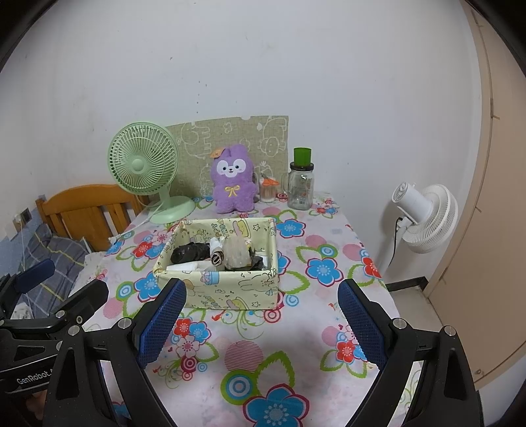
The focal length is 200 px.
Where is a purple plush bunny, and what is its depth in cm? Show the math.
Position in the image: (230, 174)
Opposite edges: (212, 181), (252, 176)
Span in the image = √((252 − 212)² + (181 − 176)²) = 40 px
True span ≈ 12.5 cm
Distance from the camera = focal length × true span ÷ span in the image = 200 × 12.5 ÷ 40 = 62.5 cm
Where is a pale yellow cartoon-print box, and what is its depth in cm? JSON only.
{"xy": [209, 289], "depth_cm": 29.0}
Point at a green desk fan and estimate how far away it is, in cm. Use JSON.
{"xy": [143, 156], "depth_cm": 43.6}
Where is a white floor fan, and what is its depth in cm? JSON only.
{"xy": [430, 211], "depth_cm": 55.0}
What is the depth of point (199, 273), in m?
0.277
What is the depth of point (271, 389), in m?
0.211
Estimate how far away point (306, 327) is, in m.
0.296
